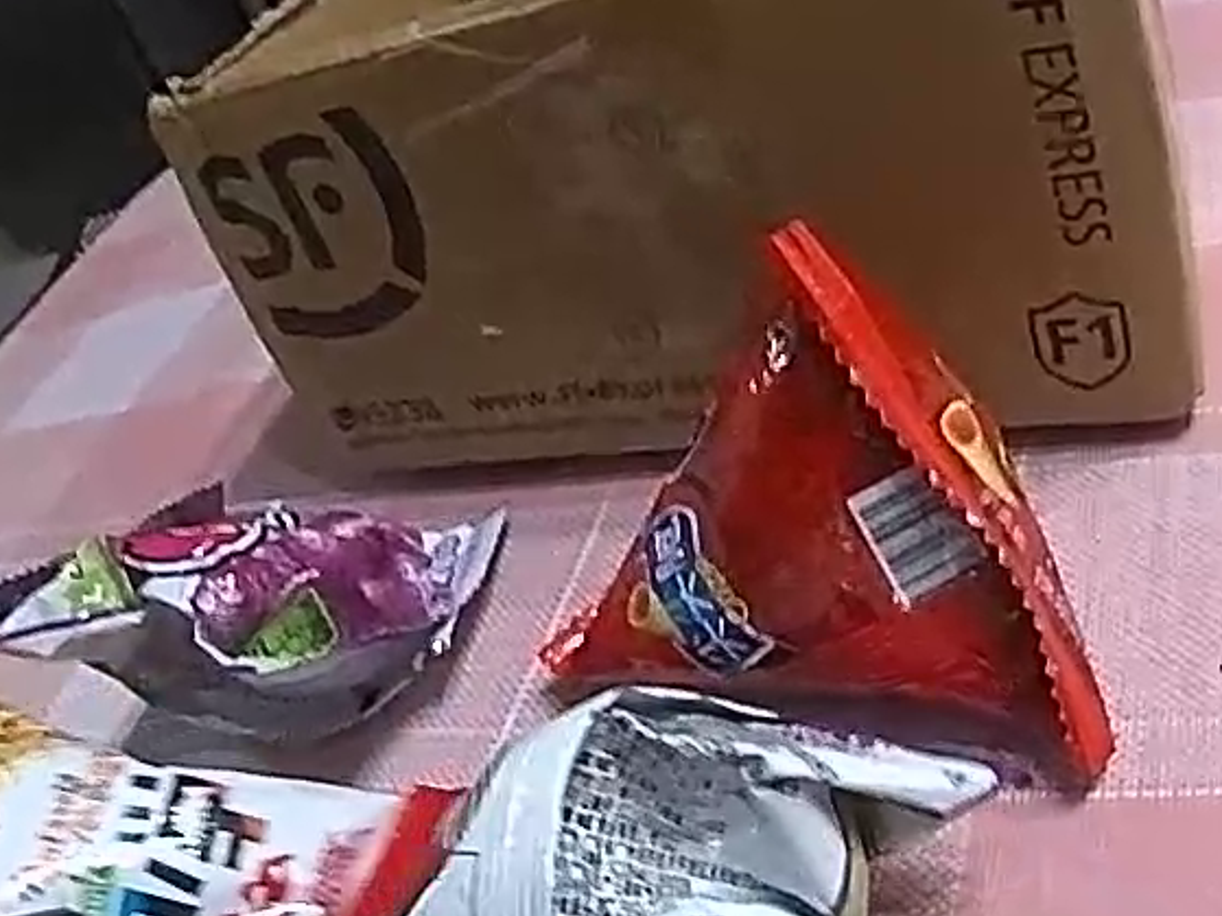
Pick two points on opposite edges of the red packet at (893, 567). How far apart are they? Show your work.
Physical size: about 7.6 cm
Edges: (687, 455), (1094, 677)
Size in the image = sqrt((1094 - 687)^2 + (677 - 455)^2) = 464 px
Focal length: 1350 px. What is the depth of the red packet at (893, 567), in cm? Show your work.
Distance = focal length * physical size / size in the image = 1350 * 7.6 / 464 = 22.1 cm
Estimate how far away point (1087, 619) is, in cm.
23.1
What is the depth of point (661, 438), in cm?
30.1
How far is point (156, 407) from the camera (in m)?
0.456
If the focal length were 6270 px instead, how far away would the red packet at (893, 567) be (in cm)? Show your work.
Distance = focal length * physical size / size in the image = 6270 * 7.6 / 464 = 102.7 cm
